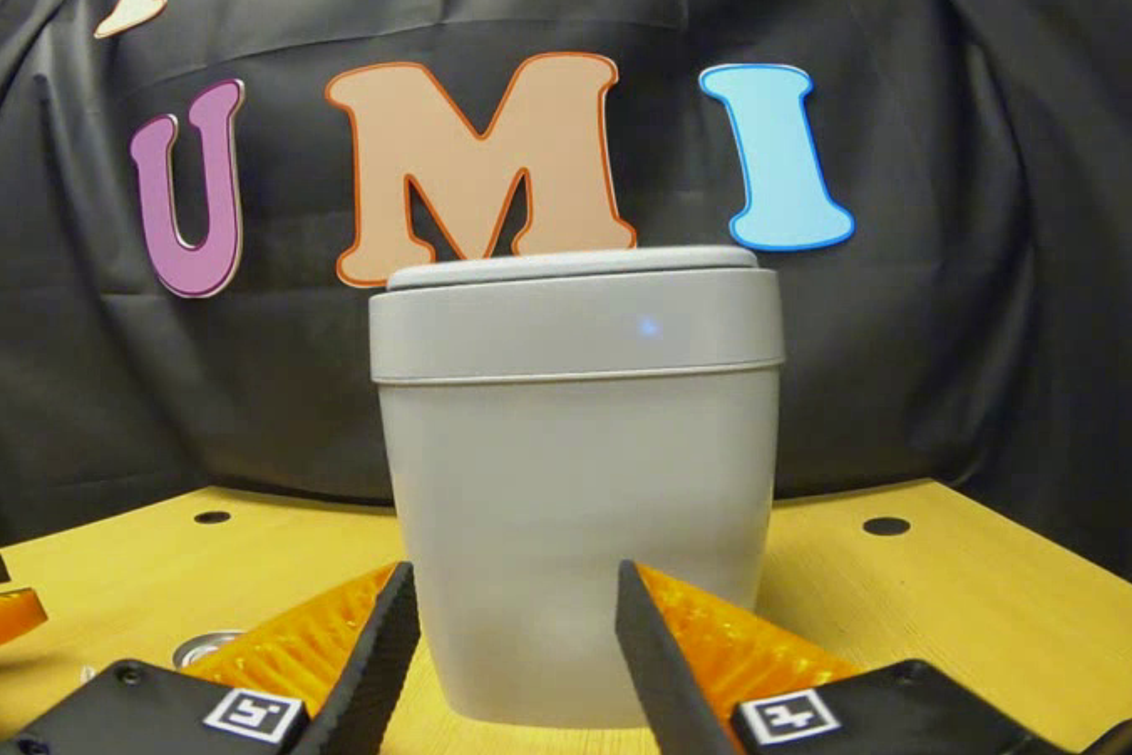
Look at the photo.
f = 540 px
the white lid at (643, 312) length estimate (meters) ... 0.184
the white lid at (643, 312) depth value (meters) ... 0.213
